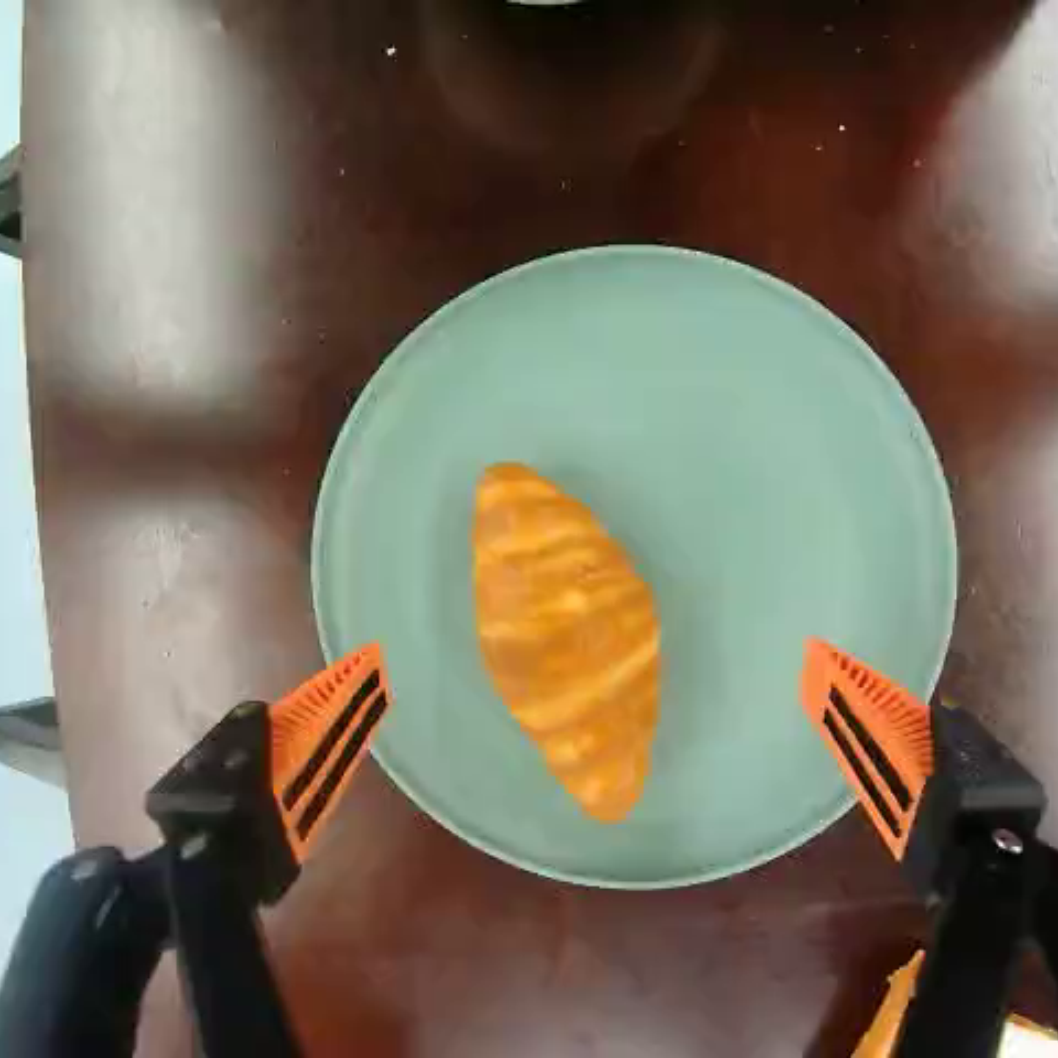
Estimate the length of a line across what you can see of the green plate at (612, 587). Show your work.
Physical size ≈ 25.3 cm
Edges: (446, 823), (815, 302)
Apparent size = √((815 - 446)² + (823 - 302)²) = 638 px
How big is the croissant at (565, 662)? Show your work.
Physical size ≈ 10.8 cm
Edges: (565, 494), (565, 785)
Apparent size = 785 - 494 = 291 px
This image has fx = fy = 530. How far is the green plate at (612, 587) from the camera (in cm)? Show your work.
Distance from the camera = focal length · physical size / apparent size = 530 · 25.3 / 638 = 21.0 cm
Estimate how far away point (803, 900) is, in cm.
21.8
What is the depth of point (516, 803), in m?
0.214
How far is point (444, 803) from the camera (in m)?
0.213
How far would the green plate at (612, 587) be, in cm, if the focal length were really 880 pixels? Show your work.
Distance from the camera = focal length · physical size / apparent size = 880 · 25.3 / 638 = 34.9 cm
